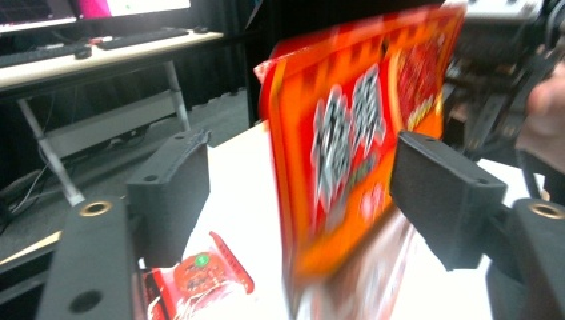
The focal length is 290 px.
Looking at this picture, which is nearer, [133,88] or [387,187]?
[387,187]

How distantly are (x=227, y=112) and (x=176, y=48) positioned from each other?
1.133 m

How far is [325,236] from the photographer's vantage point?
114 mm

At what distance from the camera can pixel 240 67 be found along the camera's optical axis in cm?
273.9

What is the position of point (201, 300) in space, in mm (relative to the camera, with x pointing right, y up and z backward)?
(-90, -156, -320)

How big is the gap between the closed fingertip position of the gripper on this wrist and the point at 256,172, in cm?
44.4

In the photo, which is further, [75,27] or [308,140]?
[75,27]

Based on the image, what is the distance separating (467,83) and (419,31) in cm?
10.0

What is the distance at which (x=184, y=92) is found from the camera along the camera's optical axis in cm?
241.8

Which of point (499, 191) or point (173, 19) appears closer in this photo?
point (499, 191)

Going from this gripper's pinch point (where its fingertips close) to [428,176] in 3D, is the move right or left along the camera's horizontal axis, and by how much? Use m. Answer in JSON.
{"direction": "right", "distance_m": 0.040}

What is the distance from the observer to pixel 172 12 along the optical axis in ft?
6.204

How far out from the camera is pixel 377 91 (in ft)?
0.420

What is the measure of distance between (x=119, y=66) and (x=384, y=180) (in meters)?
1.292

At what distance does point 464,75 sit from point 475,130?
45 millimetres

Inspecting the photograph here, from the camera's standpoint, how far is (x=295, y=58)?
8.5 centimetres

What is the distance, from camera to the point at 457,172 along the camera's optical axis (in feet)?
0.255

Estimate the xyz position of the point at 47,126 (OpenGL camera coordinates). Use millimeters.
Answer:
(-1332, 195, -1624)

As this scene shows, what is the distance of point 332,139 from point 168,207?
0.061m

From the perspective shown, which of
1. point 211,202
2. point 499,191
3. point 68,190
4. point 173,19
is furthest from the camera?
point 173,19

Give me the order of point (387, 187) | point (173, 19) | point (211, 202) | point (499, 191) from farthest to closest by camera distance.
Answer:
point (173, 19) → point (211, 202) → point (387, 187) → point (499, 191)

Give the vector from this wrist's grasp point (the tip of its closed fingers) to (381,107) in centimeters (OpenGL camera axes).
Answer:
(4.1, 2.0, -2.6)

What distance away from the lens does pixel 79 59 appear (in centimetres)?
114.2

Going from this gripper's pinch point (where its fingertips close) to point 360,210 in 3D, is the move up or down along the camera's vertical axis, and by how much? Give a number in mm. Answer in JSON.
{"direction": "down", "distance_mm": 27}

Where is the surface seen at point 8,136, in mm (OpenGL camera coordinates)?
(-1541, 134, -1617)

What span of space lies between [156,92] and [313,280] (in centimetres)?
226.3

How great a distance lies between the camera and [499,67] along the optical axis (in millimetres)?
203
